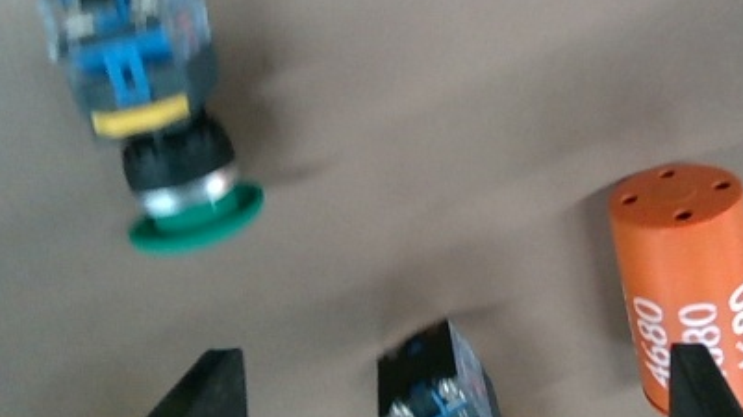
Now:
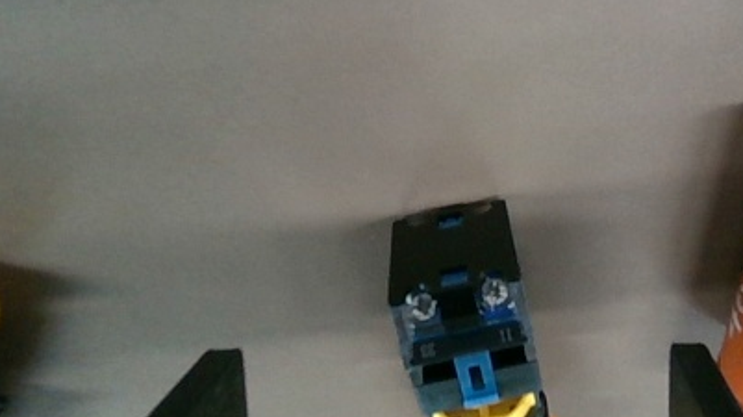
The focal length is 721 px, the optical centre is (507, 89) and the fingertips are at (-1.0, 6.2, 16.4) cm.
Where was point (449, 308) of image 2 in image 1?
[419, 409]
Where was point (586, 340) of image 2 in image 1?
[551, 391]
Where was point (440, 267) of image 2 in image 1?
[407, 383]
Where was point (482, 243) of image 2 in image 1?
[432, 356]
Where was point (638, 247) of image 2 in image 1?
[557, 316]
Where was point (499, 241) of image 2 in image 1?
[443, 352]
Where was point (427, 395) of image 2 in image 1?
out of view
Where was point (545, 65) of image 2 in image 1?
[438, 222]
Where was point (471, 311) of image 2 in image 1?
[434, 406]
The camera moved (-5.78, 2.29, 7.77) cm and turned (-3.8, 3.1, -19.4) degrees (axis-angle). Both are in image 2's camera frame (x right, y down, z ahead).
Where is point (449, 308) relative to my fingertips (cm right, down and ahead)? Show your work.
In image 1: (419, 409)
Lens distortion: small
With the camera's turn undone = (419, 409) rotated by (3.8, -3.1, 19.4) degrees = (290, 305)
Parallax in x = 290 − 449 = -159 px
Pixels from centre = 290 − 507 = -217 px
Depth = (focal length × move right − pixels from centre × move ahead) / parallax = (721 × (-5.78) − (-217) × 7.77) / (-159) = (-4167.38 − (-1686.09)) / (-159) = -2481.29 / (-159) = 15.6 cm
Right of the camera = (x − centre x) × depth / focal length = (449 − 507) × 15.6 / 721 = -1.3 cm
Down from the camera = (y − centre y) × depth / focal length = (308 − 89) × 15.6 / 721 = 4.7 cm
Offset = (right, down, depth) − fingertips = (-1.3, 4.7, 15.6) − (-1.0, 6.2, 16.4) = (-0.3, -1.5, -0.8) cm
Between the fingers? maybe
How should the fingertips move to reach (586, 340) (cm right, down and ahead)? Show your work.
In image 1: (551, 391)
Lens distortion: small
With the camera's turn undone = (551, 391) rotated by (3.8, -3.1, 19.4) degrees = (420, 329)
Parallax in x = 420 − 586 = -166 px
Pixels from centre = 420 − 507 = -87 px
Depth = (focal length × move right − pixels from centre × move ahead) / parallax = (721 × (-5.78) − (-87) × 7.77) / (-166) = (-4167.38 − (-675.99)) / (-166) = -3491.39 / (-166) = 21.0 cm
Right of the camera = (x − centre x) × depth / focal length = (586 − 507) × 21.0 / 721 = 2.3 cm
Down from the camera = (y − centre y) × depth / focal length = (340 − 89) × 21.0 / 721 = 7.3 cm
Offset = (right, down, depth) − fingertips = (2.3, 7.3, 21.0) − (-1.0, 6.2, 16.4) = (3.3, 1.1, 4.6) cm
Between the fingers? no
